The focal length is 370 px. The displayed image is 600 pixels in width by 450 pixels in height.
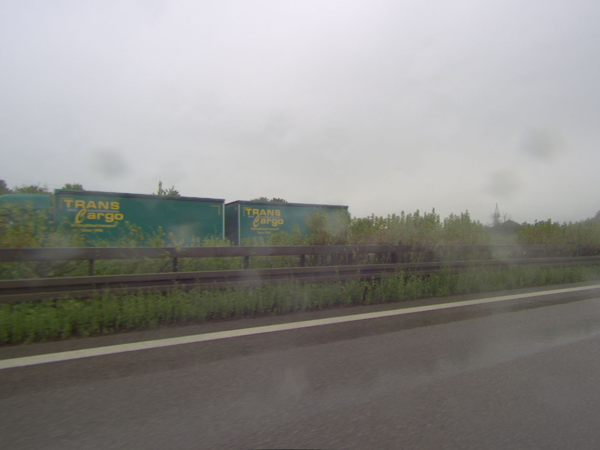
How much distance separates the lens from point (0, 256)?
16.5 feet

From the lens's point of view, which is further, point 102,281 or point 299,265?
point 299,265

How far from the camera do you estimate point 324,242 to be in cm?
798

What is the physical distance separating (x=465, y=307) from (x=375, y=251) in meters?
2.67

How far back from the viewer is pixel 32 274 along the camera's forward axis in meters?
5.30

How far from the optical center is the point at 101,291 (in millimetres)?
5350

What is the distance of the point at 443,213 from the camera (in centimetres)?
1108

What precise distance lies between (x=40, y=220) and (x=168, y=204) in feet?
43.5

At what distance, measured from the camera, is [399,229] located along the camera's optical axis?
8.77 m

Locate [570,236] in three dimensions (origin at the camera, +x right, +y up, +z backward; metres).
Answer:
(9.95, -0.39, -13.78)

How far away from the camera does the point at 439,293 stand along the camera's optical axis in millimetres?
8805

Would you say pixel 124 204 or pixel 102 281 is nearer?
pixel 102 281

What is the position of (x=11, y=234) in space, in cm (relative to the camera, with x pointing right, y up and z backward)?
(-424, -13, -533)

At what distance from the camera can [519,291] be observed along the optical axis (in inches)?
362

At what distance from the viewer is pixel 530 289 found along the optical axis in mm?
9419

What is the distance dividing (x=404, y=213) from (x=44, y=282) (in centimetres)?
759

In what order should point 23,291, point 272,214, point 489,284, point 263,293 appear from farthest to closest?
point 272,214 > point 489,284 > point 263,293 > point 23,291

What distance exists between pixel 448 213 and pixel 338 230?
13.0 ft

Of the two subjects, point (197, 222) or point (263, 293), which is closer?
point (263, 293)

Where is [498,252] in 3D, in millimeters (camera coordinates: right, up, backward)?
(7020, -946, -13215)

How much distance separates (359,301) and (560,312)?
3720 mm

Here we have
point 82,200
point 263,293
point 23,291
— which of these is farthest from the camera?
point 82,200

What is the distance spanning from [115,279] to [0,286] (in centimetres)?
142
